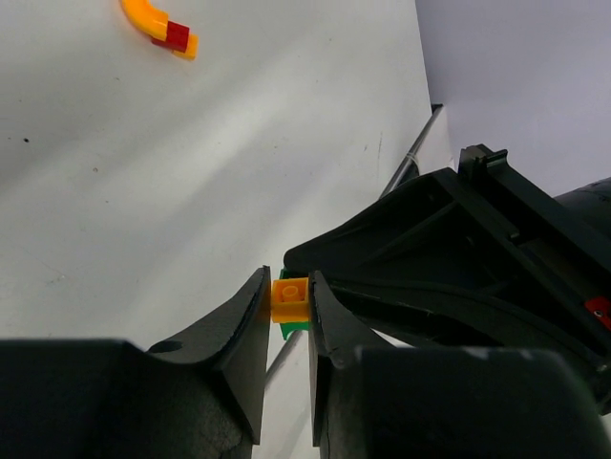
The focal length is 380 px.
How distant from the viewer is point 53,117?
226mm

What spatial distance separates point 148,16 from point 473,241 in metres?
0.252

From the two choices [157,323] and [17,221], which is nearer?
[17,221]

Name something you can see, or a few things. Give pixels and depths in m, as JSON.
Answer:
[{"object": "orange-yellow brick", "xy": [289, 298], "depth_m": 0.148}]

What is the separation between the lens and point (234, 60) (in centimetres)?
33.2

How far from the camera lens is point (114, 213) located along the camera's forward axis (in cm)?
26.3

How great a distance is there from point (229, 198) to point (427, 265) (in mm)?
231

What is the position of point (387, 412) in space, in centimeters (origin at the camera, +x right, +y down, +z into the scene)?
(0.7, 1.5, 3.1)

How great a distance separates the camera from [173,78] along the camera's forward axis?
0.940 ft

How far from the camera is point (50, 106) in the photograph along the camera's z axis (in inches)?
8.81

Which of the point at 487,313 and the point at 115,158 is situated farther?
the point at 115,158

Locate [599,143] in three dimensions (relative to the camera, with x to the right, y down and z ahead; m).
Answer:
(0.533, -0.159, 0.668)

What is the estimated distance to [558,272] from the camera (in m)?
0.123

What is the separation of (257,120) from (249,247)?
0.124 m

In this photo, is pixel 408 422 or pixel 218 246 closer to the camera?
pixel 408 422

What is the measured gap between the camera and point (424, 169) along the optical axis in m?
0.718

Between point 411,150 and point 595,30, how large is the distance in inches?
12.41

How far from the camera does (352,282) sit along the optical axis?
0.156m
